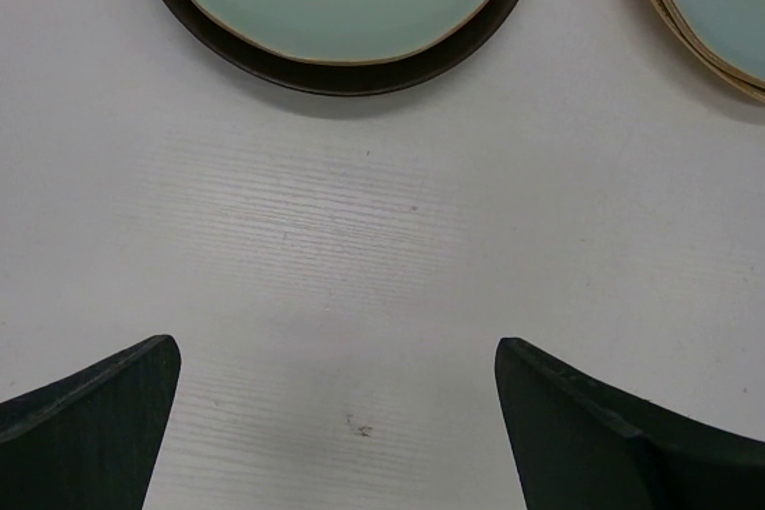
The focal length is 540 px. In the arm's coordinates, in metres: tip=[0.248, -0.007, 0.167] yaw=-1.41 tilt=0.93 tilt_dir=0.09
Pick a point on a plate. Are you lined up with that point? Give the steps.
Plate: pixel (312, 4)
Where the gripper would land if lowered vertically: (321, 328)
Offset right in the image ≈ -0.007 m
Offset up in the image ≈ 0.172 m
Image right, in the arm's axes = (cos(yaw), sin(yaw)) = (cos(-1.41), sin(-1.41)) = (0.160, -0.987)
Image up, in the arm's axes = (-sin(yaw), cos(yaw)) = (0.987, 0.160)
Move = offset right · image right + offset up · image up = -0.007 · (0.160, -0.987) + 0.172 · (0.987, 0.160) = (0.169, 0.034) m
New position = tip + move = (0.248, -0.007) + (0.169, 0.034) = (0.417, 0.027) m
Length of the move = √(0.169² + 0.034²) = 0.172 m
Lined up (within 0.02 m)? 0.172 ≥ 0.02, so no
